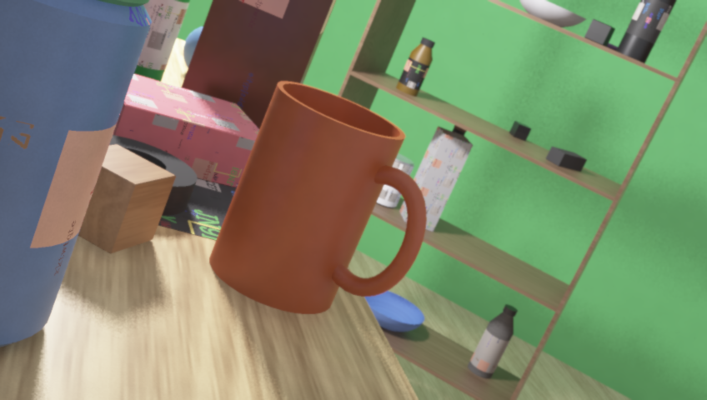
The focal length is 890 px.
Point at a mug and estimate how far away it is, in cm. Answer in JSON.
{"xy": [313, 203], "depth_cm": 44.4}
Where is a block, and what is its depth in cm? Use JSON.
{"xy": [126, 201], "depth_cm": 43.4}
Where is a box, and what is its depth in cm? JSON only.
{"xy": [189, 128], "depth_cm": 58.6}
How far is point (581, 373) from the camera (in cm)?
299.3
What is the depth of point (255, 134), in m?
0.622
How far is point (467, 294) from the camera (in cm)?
311.9
